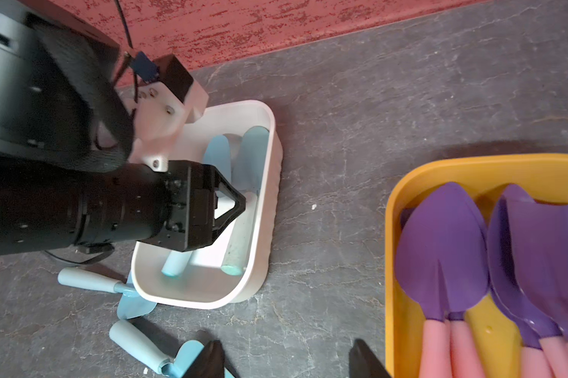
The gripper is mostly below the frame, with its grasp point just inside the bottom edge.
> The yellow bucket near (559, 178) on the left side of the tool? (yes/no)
no
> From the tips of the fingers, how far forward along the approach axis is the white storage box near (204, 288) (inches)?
Roughly 7.5 in ahead of the tips.
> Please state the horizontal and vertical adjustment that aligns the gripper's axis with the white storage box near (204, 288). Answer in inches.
It's 4.0 in to the left and 5.7 in down.
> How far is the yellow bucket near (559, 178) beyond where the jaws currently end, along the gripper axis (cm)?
Approx. 13.1 cm.
